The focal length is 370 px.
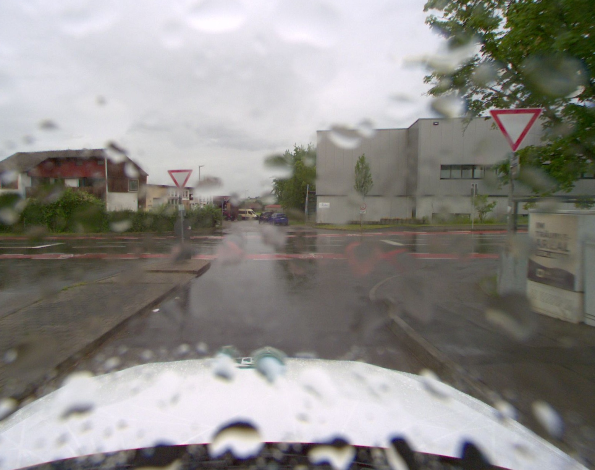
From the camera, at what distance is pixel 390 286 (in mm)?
8208

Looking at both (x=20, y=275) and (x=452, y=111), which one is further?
(x=452, y=111)

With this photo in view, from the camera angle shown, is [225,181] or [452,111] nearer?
[452,111]

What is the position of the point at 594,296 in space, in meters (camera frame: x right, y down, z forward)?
(3.41, 0.69, 4.91)

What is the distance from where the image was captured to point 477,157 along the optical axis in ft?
124

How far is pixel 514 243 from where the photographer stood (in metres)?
6.70

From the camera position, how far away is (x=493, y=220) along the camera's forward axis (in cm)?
3386

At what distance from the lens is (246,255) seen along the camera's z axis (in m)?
15.3

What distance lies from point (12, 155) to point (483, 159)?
50.4 metres

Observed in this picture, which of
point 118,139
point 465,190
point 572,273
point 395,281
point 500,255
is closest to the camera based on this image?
point 572,273

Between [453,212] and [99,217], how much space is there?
3277 cm

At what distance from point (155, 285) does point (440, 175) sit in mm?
35351

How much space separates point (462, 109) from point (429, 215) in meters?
33.1

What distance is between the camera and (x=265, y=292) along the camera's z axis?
7.65m

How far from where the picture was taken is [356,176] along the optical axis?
3555cm

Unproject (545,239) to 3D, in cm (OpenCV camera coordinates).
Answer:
(325, 5, 548)

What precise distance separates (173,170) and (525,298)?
9715 millimetres

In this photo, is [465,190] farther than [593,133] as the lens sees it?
Yes

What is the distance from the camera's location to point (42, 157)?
36.9 meters

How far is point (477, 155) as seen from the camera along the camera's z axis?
1487 inches

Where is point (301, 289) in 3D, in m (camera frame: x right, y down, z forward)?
(0.04, 1.14, 8.09)

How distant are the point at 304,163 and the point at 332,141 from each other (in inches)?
1200

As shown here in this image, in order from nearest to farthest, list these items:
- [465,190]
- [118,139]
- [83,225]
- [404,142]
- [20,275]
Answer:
[20,275]
[118,139]
[83,225]
[465,190]
[404,142]
